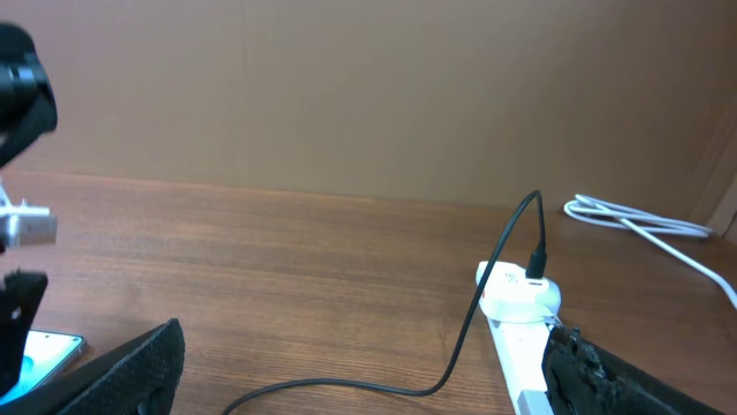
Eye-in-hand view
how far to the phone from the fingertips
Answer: 34.0 cm
